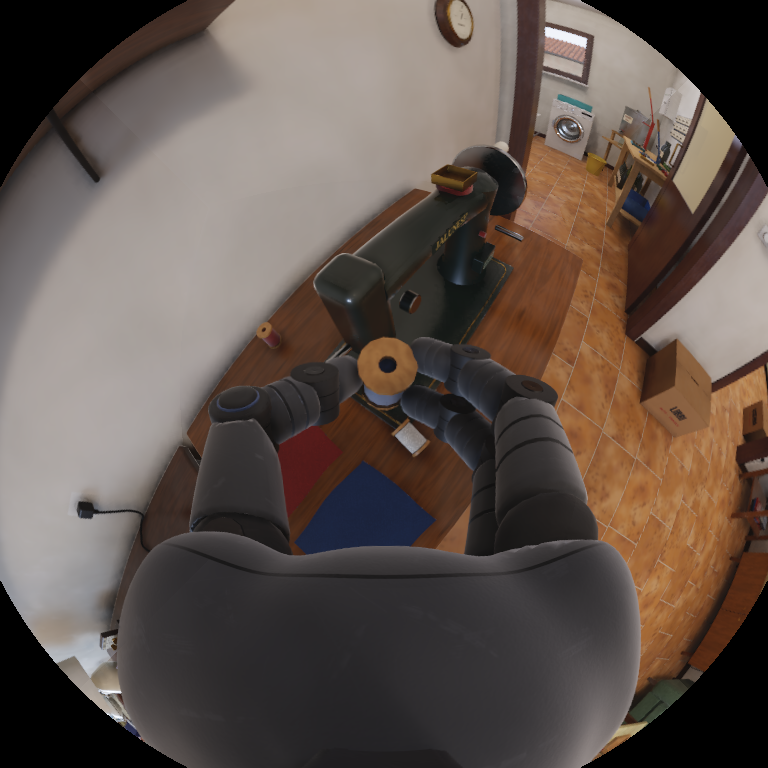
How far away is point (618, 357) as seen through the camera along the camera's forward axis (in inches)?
42.53

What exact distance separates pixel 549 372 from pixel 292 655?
1.394m

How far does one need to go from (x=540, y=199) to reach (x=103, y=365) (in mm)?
2802

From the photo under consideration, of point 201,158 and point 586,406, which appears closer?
point 201,158

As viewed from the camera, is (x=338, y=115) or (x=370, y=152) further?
(x=370, y=152)

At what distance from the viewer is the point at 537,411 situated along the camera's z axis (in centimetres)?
7.2

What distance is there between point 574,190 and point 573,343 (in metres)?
2.115

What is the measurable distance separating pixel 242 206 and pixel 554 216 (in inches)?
91.38

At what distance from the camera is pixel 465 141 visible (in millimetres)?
628

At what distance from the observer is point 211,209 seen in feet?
0.876

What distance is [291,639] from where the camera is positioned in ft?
0.055

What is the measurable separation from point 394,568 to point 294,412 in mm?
86

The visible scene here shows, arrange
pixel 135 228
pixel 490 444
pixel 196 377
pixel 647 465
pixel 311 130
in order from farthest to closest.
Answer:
pixel 647 465 → pixel 196 377 → pixel 311 130 → pixel 135 228 → pixel 490 444

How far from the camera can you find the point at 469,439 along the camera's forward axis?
0.385 feet

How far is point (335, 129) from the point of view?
0.318 meters

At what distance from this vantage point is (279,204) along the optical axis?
360 mm

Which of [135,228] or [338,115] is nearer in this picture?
[135,228]

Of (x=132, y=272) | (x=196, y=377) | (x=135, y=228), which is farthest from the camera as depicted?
(x=196, y=377)

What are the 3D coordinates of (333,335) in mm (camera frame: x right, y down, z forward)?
(-90, -86, 451)

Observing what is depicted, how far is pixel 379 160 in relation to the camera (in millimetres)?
455

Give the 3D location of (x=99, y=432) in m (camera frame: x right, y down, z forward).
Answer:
(-0.498, 0.085, 0.250)

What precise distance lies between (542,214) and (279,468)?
7.956 feet

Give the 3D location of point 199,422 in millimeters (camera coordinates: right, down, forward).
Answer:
(-376, 79, 434)
